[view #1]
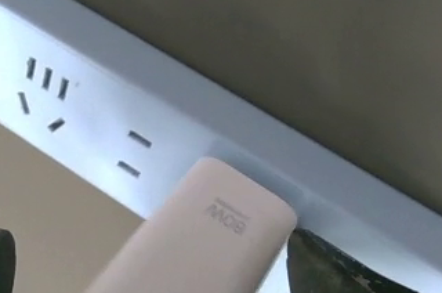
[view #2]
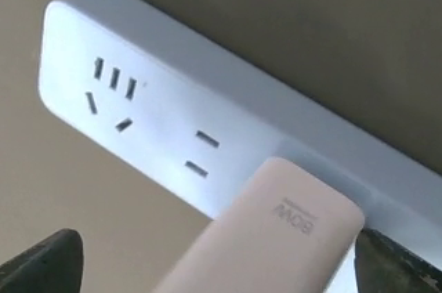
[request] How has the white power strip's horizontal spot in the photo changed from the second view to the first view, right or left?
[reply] Left.
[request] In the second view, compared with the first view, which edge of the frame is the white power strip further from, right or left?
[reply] Left.
